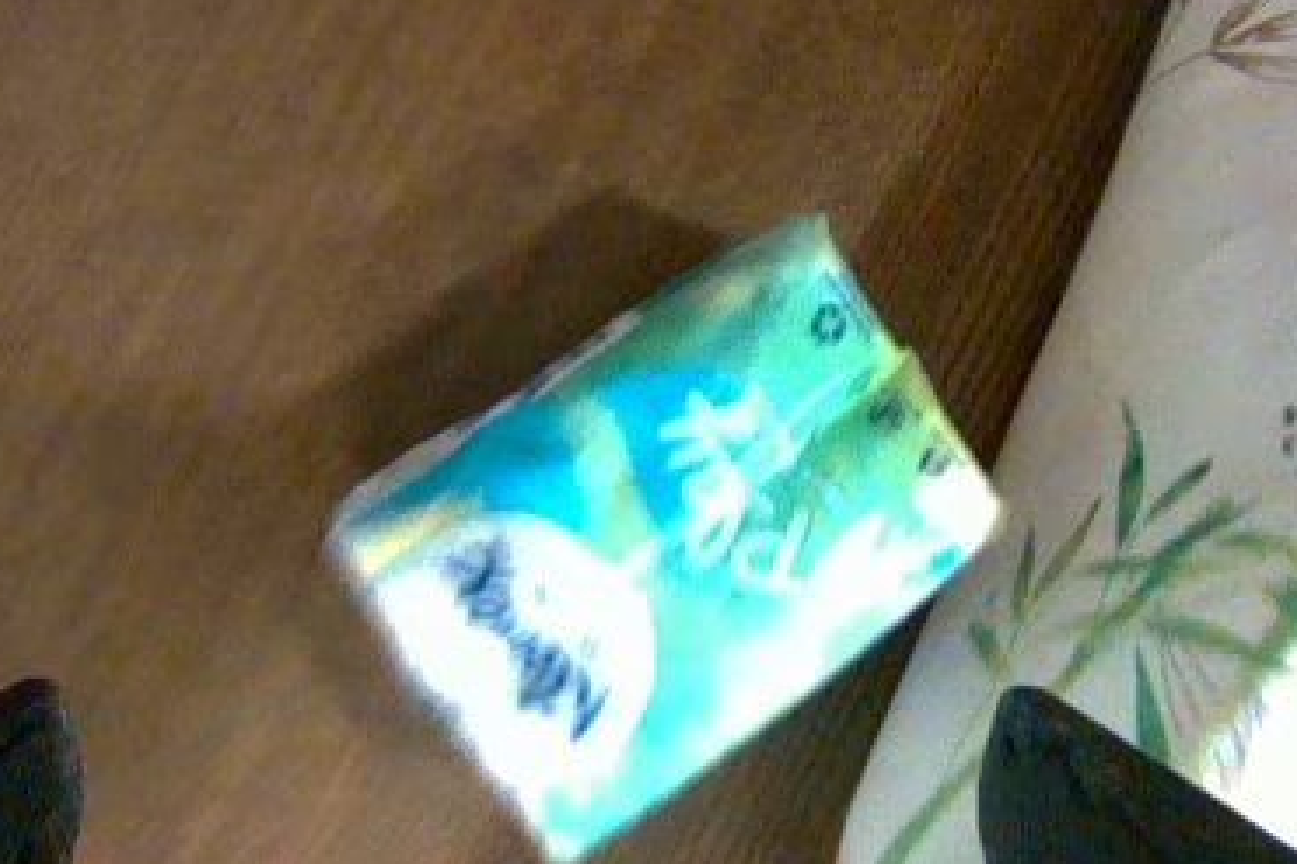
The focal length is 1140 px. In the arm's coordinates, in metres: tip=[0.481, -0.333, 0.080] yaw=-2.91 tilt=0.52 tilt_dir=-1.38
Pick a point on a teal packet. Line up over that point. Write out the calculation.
Teal packet: at (631, 557)
Spot straight below the gripper: (515, 645)
Offset right in the picture ≈ 0.014 m
Offset up in the picture ≈ 0.011 m
Picture right, in the arm's axes = (cos(yaw), sin(yaw)) = (cos(-2.91), sin(-2.91)) = (-0.973, -0.230)
Picture up, in the arm's axes = (-sin(yaw), cos(yaw)) = (0.230, -0.973)
Move = offset right × picture right + offset up × picture up = 0.014 × (-0.973, -0.230) + 0.011 × (0.230, -0.973) = (-0.011, -0.014) m
Goal = tip + move = (0.481, -0.333) + (-0.011, -0.014) = (0.470, -0.347) m
Distance to move = √((-0.011)² + (-0.014)²) = 0.018 m
Lined up to begin with (within 0.02 m)? 0.018 < 0.02, so yes
